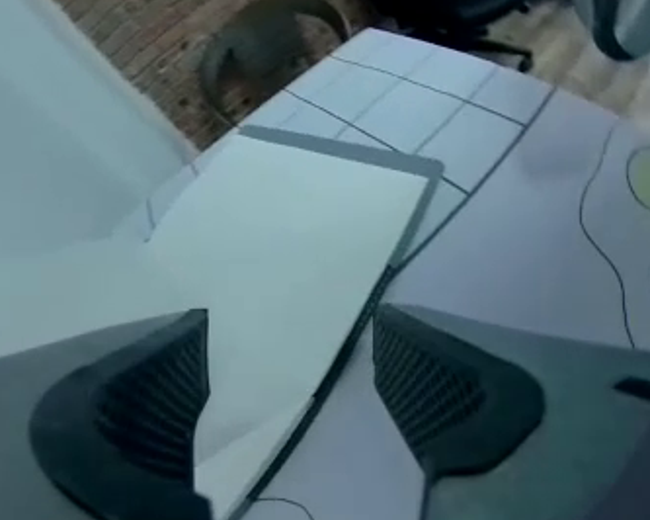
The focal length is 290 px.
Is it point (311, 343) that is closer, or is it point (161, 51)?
point (311, 343)

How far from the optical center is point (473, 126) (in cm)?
18.9

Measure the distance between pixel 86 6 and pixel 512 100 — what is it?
1.221 m

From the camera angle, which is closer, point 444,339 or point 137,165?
point 444,339

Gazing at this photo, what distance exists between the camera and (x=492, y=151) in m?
0.178

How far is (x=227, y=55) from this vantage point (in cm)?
88.5

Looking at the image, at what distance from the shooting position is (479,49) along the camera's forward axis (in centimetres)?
101.7

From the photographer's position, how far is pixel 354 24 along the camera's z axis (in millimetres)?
1088

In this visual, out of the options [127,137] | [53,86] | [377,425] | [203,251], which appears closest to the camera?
[377,425]

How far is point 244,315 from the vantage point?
19.9cm

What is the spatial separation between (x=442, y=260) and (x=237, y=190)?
0.176 meters

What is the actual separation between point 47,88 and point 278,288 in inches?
37.94

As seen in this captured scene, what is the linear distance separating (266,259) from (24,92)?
0.932m

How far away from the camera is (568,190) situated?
0.493ft

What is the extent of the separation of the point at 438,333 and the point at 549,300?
106mm

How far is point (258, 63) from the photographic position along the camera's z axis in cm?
91.8

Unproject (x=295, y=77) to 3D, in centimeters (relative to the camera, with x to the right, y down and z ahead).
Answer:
(-11.0, -73.3, 103.1)

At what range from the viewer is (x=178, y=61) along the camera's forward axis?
2.831 ft

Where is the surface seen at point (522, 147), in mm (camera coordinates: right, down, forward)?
(134, -66, 170)

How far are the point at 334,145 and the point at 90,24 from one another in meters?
1.107

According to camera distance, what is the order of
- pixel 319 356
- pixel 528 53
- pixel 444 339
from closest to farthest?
pixel 444 339 < pixel 319 356 < pixel 528 53

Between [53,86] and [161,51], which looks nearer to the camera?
[53,86]

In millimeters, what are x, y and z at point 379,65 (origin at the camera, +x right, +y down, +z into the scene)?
(60, -191, 252)
